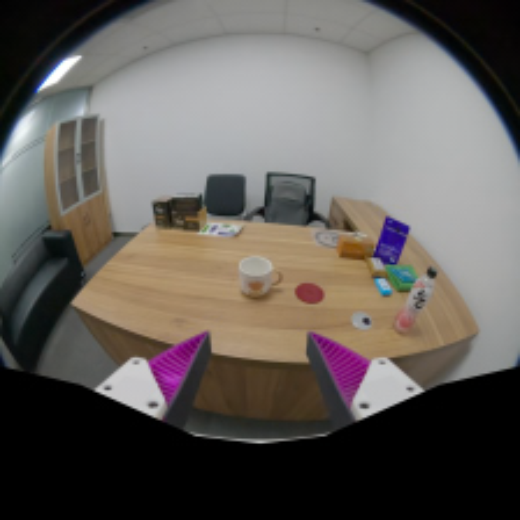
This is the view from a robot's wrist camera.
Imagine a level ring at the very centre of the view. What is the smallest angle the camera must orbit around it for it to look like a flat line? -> 33°
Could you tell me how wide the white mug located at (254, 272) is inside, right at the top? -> 8.2 cm
